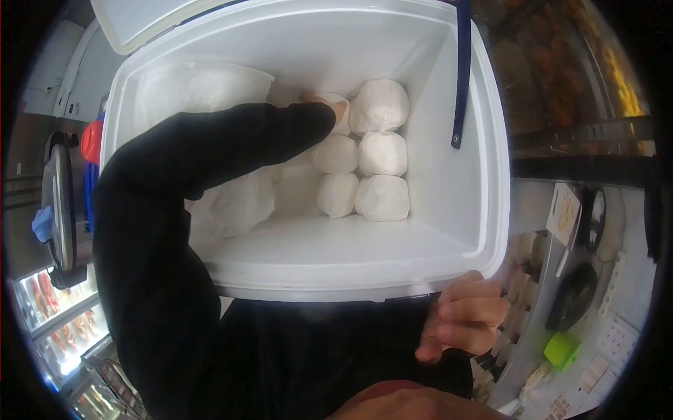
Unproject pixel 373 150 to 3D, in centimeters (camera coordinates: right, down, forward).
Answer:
(6.4, -9.8, 34.4)

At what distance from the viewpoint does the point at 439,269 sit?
0.17 m

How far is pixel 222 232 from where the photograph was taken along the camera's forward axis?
251mm

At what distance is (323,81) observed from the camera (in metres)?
0.33

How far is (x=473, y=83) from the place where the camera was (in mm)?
160

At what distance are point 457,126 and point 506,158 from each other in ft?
0.21

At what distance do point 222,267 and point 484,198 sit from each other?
0.27 m

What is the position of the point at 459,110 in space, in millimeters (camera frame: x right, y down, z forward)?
(133, -105, 184)

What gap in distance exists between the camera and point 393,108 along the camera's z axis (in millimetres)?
305

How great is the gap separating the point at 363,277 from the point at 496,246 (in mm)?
136

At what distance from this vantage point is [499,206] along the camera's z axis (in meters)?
0.16

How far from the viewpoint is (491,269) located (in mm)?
164

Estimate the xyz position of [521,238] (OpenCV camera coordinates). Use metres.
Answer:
(1.204, 0.185, 0.980)

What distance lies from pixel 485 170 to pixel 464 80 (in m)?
0.10

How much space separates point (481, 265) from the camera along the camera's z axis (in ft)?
0.55

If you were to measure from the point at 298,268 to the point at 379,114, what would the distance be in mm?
259

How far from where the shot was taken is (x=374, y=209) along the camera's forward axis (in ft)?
1.10
